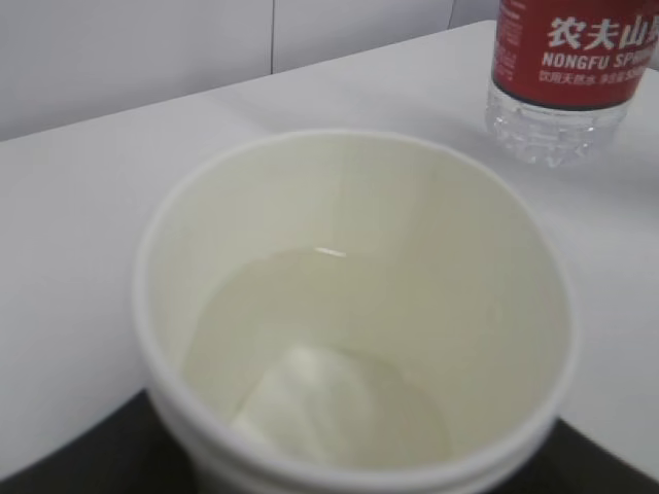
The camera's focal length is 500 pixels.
(1) distance from pixel (41, 177) to pixel (10, 375)? Give it in centimeters.
Solution: 13.0 cm
(2) Say which is more distant from the camera: pixel (348, 70) or pixel (10, 375).
Solution: Pixel (348, 70)
(3) Verify: pixel (616, 296) has smaller depth from the camera than pixel (653, 454).
Solution: No
